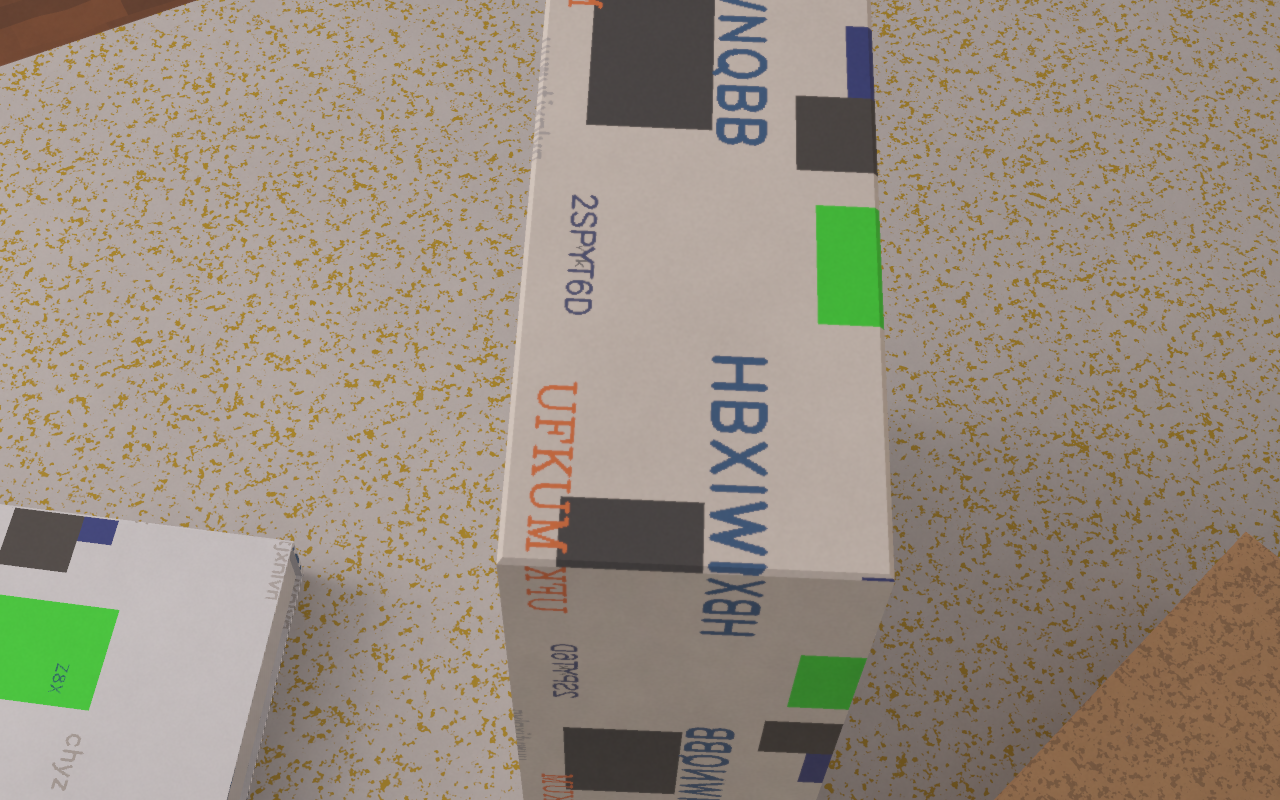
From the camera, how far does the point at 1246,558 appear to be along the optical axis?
1.658 feet

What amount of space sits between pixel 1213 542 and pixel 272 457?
12.49 inches

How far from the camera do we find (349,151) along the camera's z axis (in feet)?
2.131

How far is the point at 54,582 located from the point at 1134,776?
32.5 cm

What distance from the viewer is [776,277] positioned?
26.6cm

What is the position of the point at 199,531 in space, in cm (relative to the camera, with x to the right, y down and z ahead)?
(-13.9, 4.1, 54.1)

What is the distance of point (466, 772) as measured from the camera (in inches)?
20.78

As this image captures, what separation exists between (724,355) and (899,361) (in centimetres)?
35.8

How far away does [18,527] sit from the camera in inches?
21.28

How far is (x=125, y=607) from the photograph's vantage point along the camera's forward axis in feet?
1.731

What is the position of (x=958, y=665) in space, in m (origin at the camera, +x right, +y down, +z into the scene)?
(0.102, 0.085, 0.549)

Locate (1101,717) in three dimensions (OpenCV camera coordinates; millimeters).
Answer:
(129, 89, 479)

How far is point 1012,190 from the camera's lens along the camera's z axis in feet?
2.123

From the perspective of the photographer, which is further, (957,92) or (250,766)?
(957,92)

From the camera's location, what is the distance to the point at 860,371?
0.258 m

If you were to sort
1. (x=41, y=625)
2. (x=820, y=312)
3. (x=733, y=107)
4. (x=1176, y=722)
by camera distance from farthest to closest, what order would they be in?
(x=41, y=625) > (x=1176, y=722) > (x=733, y=107) > (x=820, y=312)

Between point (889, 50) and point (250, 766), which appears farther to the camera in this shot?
point (889, 50)

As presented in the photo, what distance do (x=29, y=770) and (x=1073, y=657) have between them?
0.322m

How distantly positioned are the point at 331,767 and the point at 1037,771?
212 mm

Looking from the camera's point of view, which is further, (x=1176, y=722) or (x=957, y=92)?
(x=957, y=92)

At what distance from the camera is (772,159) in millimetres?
278

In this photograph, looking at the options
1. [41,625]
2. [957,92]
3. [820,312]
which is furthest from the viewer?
[957,92]

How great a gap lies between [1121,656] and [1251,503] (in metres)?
0.076
